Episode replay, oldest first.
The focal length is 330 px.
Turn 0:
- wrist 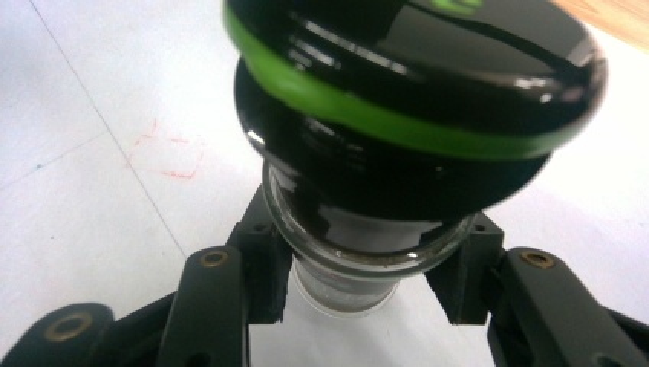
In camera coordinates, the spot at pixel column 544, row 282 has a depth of 6.2 centimetres.
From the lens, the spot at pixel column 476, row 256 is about 7.5 centimetres away.
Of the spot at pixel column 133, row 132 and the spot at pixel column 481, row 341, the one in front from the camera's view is the spot at pixel column 481, row 341.
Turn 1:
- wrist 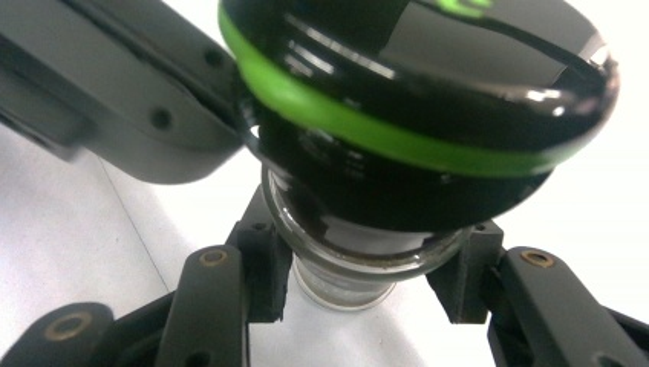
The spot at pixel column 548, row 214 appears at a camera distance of 14.3 centimetres.
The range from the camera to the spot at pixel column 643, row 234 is 13.9 centimetres.
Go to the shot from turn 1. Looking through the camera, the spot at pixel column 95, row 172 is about 15.0 centimetres away.
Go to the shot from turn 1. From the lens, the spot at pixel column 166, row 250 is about 13.5 centimetres away.
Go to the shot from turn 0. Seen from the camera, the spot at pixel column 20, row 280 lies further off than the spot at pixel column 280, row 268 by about 8.2 centimetres.
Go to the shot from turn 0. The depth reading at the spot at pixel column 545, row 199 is 17.1 centimetres.
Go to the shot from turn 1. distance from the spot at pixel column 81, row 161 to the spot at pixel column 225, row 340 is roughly 14.8 centimetres
